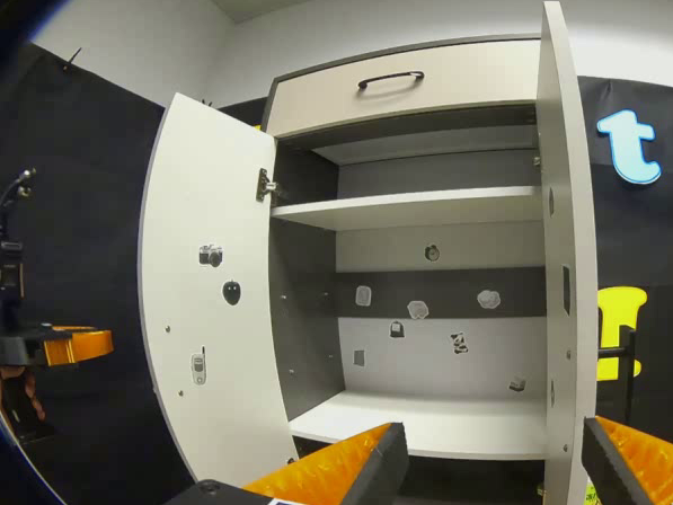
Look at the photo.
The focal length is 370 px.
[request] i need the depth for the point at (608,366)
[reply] 655 mm
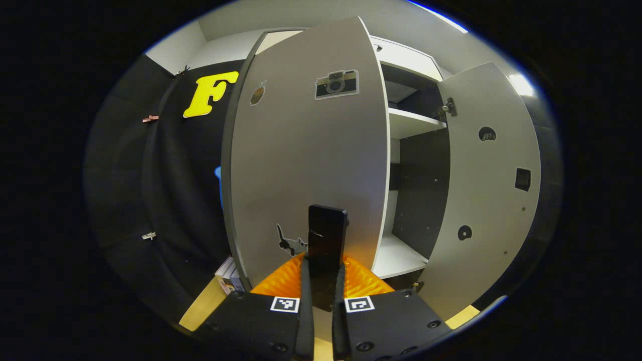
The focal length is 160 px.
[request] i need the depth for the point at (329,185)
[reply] 168 mm
